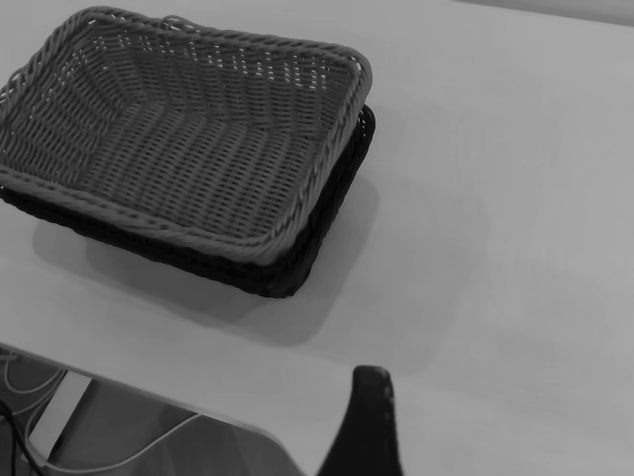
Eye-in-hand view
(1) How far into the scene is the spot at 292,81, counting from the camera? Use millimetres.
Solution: 513 millimetres
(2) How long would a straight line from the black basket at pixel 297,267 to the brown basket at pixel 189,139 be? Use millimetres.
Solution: 208 millimetres
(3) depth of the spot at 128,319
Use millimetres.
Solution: 539 millimetres
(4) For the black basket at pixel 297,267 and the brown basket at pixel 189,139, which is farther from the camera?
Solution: the brown basket
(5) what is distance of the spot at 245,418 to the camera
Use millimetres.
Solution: 480 millimetres
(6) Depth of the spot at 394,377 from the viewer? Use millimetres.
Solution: 487 millimetres
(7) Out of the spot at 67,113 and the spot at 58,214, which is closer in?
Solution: the spot at 58,214
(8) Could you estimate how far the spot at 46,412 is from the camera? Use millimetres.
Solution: 1209 millimetres
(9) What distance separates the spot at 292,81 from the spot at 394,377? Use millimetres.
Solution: 261 millimetres
